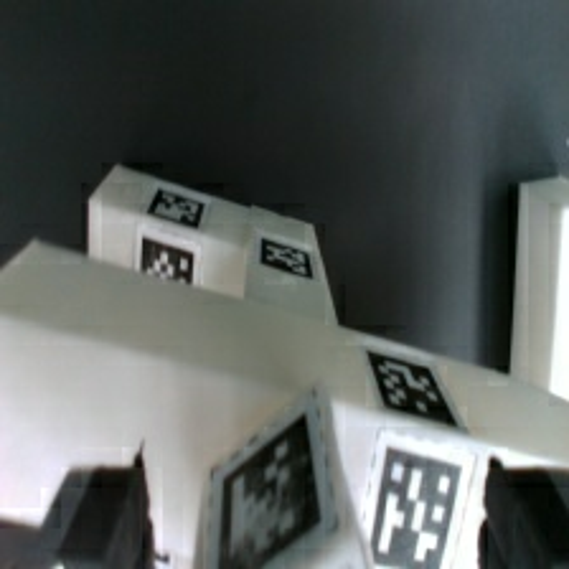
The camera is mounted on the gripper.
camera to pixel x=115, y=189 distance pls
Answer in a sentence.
The estimated depth of pixel x=115, y=189 from the camera is 17cm.

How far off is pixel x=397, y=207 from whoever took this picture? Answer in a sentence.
Pixel x=397, y=207 is at a depth of 19cm.

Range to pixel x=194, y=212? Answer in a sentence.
The scene depth at pixel x=194, y=212 is 17cm.

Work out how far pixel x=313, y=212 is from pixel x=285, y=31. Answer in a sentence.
From pixel x=313, y=212 to pixel x=285, y=31 it is 5cm.

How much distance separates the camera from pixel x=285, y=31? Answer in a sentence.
The distance from the camera to pixel x=285, y=31 is 17cm.

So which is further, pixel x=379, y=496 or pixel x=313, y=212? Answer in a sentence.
From the camera's viewpoint, the farther of pixel x=379, y=496 and pixel x=313, y=212 is pixel x=313, y=212.

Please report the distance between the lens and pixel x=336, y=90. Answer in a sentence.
The picture puts pixel x=336, y=90 at a depth of 18cm.

